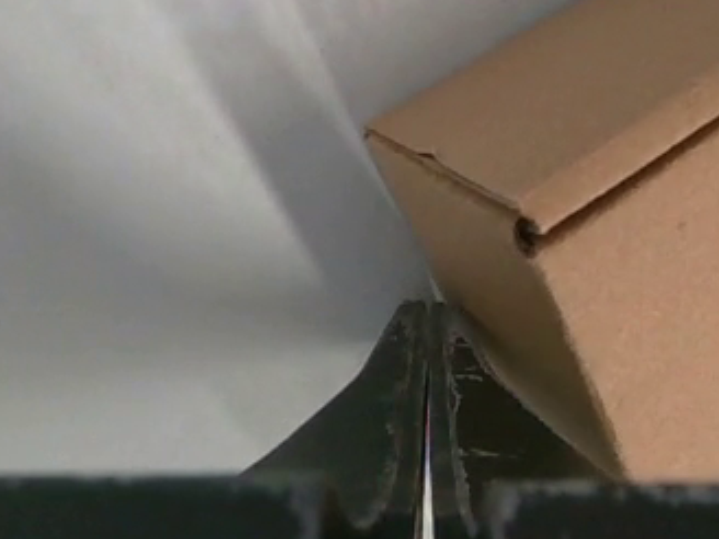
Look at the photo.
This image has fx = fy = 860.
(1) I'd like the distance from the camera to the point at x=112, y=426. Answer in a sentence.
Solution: From where the picture was taken, the point at x=112, y=426 is about 142 millimetres away.
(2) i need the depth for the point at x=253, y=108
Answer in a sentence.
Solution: The depth of the point at x=253, y=108 is 131 millimetres.
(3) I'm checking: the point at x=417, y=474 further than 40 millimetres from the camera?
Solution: yes
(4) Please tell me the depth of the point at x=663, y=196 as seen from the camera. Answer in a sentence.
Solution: The point at x=663, y=196 appears at a camera distance of 100 millimetres.
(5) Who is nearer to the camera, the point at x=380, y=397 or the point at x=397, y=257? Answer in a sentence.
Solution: Between the point at x=380, y=397 and the point at x=397, y=257, the one more in the foreground is the point at x=380, y=397.
